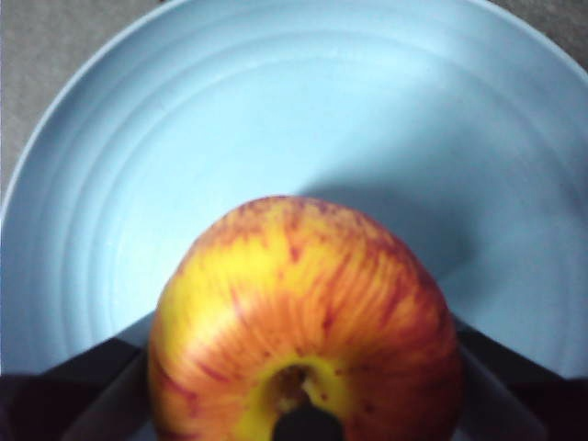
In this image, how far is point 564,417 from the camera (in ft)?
0.26

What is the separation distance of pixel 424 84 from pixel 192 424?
0.11 meters

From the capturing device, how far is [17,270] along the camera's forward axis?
136 millimetres

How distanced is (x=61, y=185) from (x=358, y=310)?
108 mm

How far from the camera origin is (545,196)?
12.6 cm

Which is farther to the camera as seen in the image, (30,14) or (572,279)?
(30,14)

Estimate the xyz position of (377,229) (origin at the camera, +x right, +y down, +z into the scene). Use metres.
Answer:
(0.017, 0.002, 0.094)

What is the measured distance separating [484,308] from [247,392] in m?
0.08

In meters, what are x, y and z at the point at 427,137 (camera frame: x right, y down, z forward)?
(0.039, -0.026, 0.129)

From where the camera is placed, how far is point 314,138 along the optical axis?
13.7 centimetres

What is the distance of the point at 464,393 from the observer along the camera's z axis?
4.06 inches

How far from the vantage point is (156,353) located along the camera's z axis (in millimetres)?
90

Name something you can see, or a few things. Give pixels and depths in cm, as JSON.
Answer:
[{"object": "apple", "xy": [303, 322], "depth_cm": 8.0}, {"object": "blue plate", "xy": [139, 165], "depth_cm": 14.4}]

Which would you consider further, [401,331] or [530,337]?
[530,337]

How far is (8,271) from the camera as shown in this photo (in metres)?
0.13

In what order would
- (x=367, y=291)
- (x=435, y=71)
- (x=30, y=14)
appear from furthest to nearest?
(x=30, y=14) → (x=435, y=71) → (x=367, y=291)

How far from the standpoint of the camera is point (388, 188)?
0.13 m

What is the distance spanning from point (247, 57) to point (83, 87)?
0.164 ft
